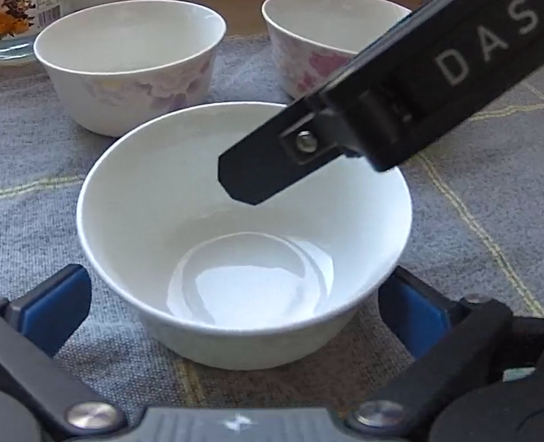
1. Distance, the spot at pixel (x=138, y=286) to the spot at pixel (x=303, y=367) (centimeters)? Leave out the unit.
6.2
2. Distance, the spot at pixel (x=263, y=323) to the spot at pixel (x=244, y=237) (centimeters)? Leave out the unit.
4.0
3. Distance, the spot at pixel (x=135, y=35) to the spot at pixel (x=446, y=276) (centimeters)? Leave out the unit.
23.5
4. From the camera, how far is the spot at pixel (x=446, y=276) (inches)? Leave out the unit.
8.0
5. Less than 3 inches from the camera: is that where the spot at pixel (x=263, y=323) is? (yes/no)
no
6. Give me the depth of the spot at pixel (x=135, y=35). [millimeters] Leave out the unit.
292
